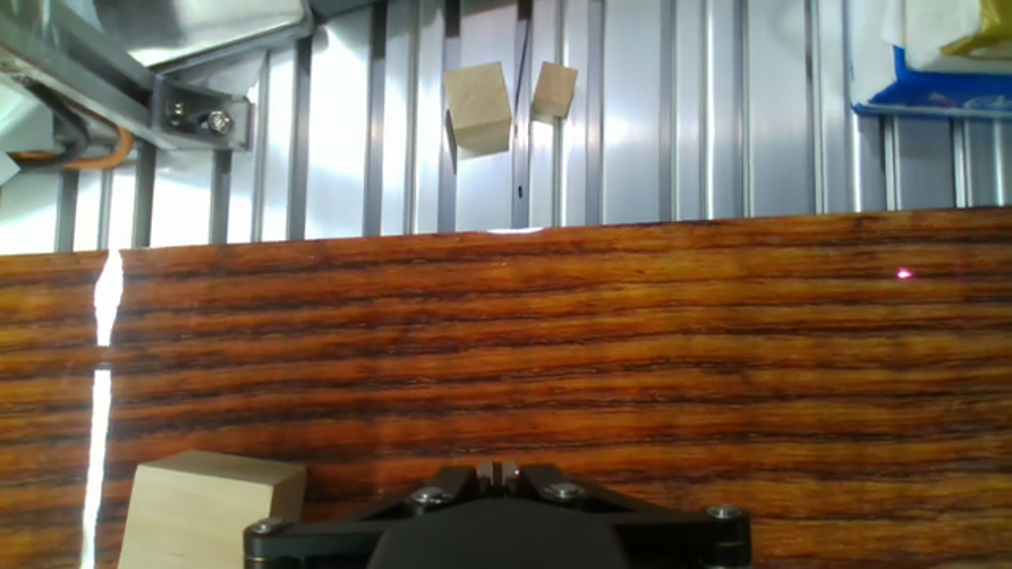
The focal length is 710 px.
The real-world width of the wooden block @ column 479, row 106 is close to 3 cm.
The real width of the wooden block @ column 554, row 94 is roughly 2 cm.
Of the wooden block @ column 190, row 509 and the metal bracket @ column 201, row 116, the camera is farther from the metal bracket.
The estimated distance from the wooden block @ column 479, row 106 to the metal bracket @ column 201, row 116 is 15 cm.
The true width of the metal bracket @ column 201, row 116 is 3 cm.
